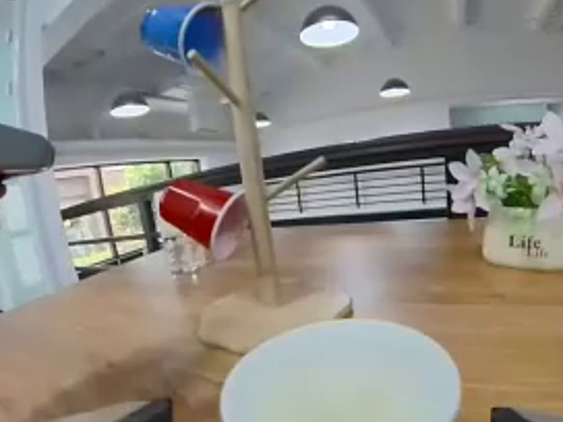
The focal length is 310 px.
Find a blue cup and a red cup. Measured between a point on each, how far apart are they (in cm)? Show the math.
Blue cup: pixel (170, 32), depth ≈ 23.4 cm
Red cup: pixel (212, 216), depth ≈ 27.5 cm
Difference in the image plane ≈ 17.4 cm
Depth difference = 27.5 − 23.4 = 4.1 cm
Straight-line distance = √(difference in the image plane² + depth difference²) = √(17.4² + 4.1²) = 17.9 cm
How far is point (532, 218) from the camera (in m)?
0.328
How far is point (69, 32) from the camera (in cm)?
136.9
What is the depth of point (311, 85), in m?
6.296
